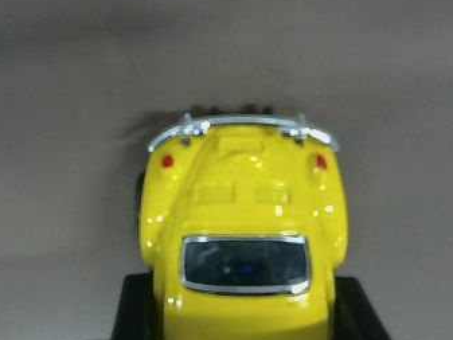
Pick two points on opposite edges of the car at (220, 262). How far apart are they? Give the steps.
True size ≈ 4.1 cm
Opposite edges: (145, 262), (340, 262)
Apparent size = 340 - 145 = 195 px
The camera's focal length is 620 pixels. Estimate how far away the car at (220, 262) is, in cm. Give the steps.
Depth = focal length × true size / apparent size = 620 × 4.1 / 195 = 13.0 cm
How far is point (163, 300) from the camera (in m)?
0.125
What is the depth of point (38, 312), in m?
0.172
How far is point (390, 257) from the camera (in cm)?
15.6
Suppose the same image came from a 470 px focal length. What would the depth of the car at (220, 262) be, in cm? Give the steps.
Depth = focal length × true size / apparent size = 470 × 4.1 / 195 = 9.9 cm
